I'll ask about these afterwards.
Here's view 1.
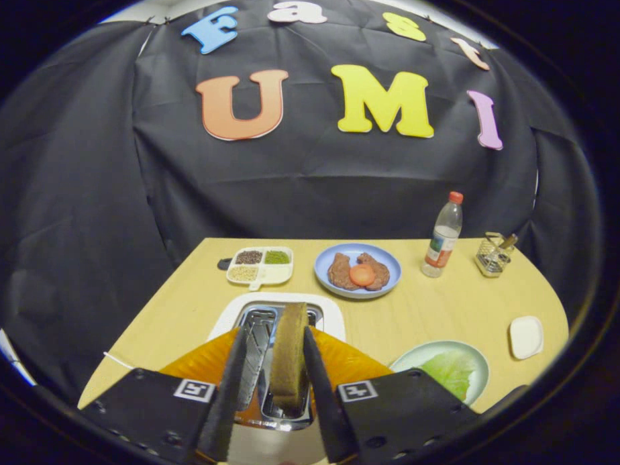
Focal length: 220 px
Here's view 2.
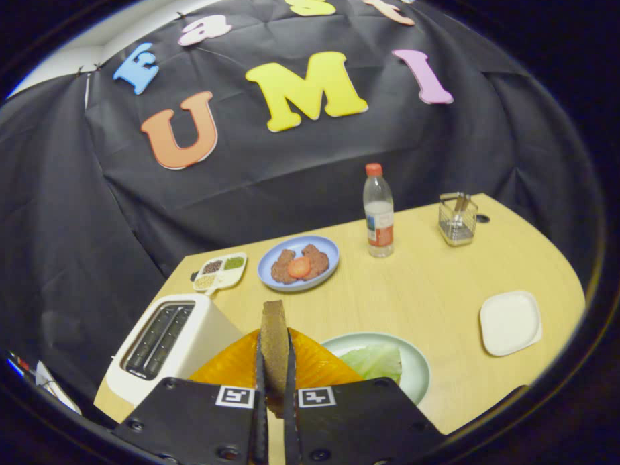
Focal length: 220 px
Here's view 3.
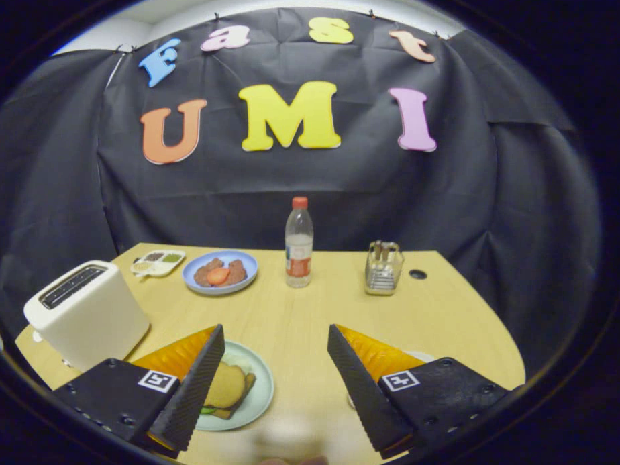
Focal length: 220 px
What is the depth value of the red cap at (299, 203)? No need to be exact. 45 centimetres.
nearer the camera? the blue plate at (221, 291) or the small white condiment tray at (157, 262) The blue plate.
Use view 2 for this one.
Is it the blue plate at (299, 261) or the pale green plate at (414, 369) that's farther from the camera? The blue plate.
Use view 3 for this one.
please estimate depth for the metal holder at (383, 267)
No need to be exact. 49 centimetres.
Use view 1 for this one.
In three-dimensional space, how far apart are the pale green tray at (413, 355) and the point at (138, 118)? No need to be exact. 113 centimetres.
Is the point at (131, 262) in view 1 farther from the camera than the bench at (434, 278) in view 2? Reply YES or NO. YES.
